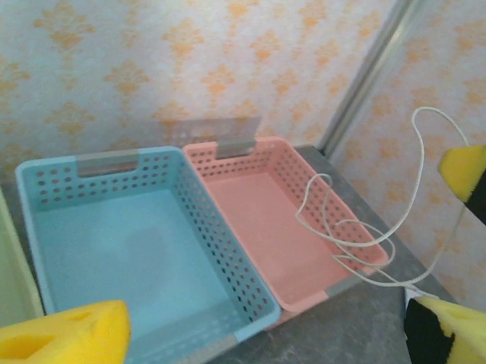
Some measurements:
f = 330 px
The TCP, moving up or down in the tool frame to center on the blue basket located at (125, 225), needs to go 7in down.
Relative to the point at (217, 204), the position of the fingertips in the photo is lower.
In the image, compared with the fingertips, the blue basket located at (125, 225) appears higher.
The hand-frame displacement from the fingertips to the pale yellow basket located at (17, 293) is 11in to the left, 7in down and 8in forward.
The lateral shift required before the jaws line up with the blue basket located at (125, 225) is 8in to the left.
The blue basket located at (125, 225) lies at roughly 18in from the camera.
